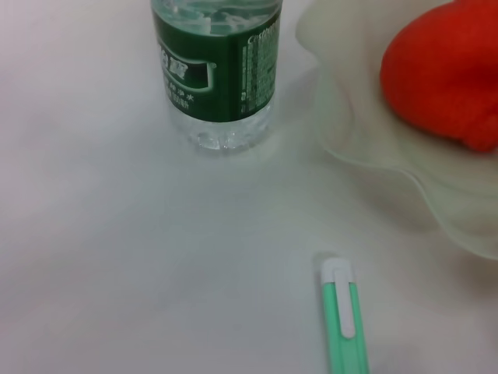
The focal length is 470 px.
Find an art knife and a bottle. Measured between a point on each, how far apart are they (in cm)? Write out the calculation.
Art knife: pixel (342, 328), depth ≈ 20.7 cm
Bottle: pixel (219, 70), depth ≈ 21.2 cm
Gap in the image plane ≈ 12.7 cm
Depth gap = 21.2 - 20.7 = 0.5 cm
Straight-line distance = √(gap in the image plane² + depth gap²) = √(12.7² + 0.5²) = 12.7 cm
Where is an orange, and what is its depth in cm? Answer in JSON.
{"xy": [447, 74], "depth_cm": 23.9}
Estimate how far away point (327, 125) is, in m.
0.277
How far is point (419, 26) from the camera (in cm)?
24.5
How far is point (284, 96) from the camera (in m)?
0.291
